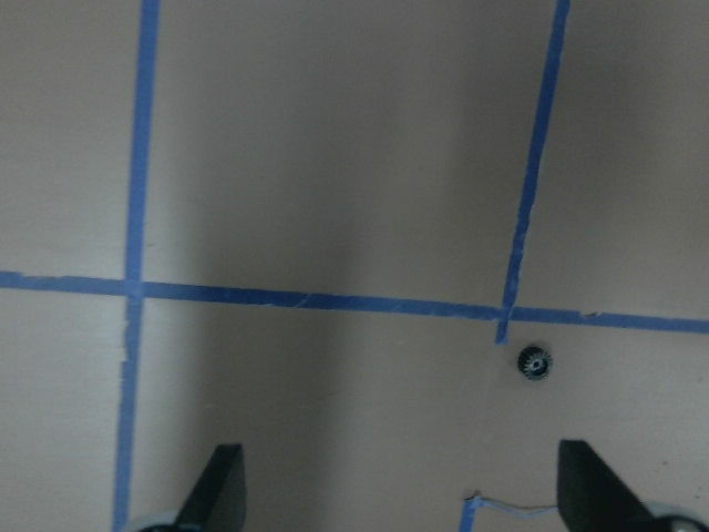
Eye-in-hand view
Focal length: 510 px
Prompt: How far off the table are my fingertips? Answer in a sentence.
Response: To bring its tips level with the table, the hand must descend 7.2in.

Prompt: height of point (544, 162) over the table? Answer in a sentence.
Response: Point (544, 162) is 0.0in above the table.

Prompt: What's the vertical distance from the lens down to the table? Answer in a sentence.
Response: The lens's height over the table is 12.9in.

